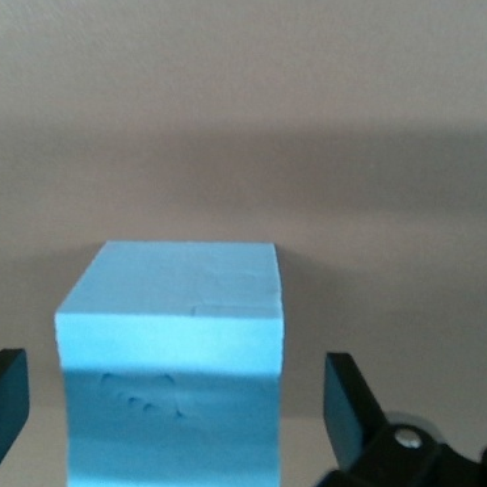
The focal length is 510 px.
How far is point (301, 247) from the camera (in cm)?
18.2
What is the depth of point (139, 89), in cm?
17.2
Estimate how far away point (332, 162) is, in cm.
17.5
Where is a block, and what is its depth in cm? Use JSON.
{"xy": [172, 369], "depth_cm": 13.0}
